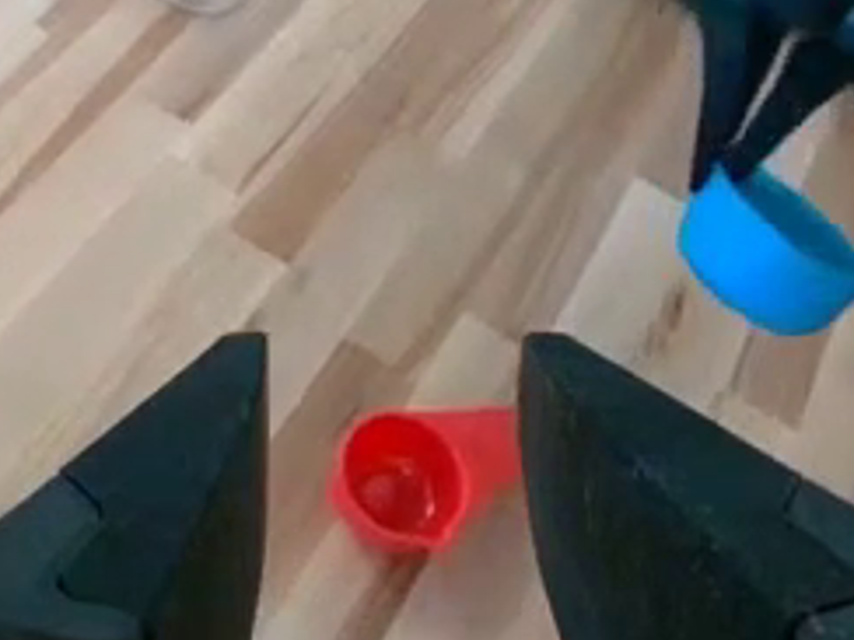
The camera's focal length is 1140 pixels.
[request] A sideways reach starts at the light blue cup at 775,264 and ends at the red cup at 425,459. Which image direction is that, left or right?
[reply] left
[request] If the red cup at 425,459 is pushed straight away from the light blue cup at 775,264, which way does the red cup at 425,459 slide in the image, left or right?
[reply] left
